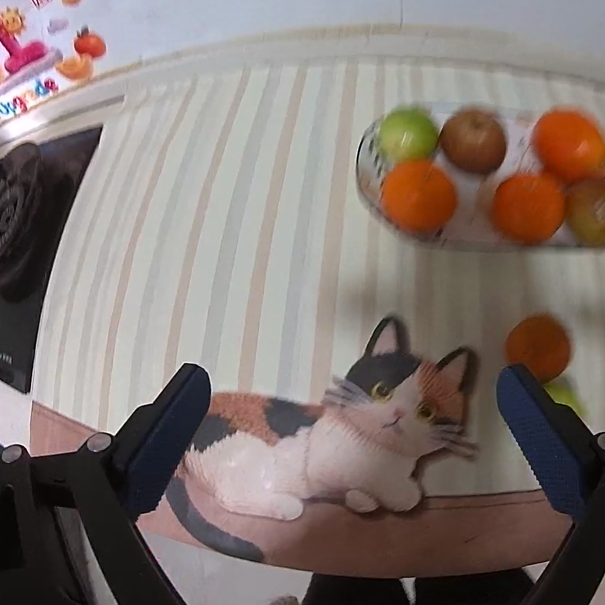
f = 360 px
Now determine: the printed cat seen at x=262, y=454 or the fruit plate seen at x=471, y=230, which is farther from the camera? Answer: The fruit plate
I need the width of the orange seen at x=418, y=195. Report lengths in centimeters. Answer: About 6.1 cm
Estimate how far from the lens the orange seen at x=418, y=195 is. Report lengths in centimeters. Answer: About 27.2 cm
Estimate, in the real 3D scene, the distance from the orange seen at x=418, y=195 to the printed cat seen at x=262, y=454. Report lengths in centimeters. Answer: About 24.6 cm
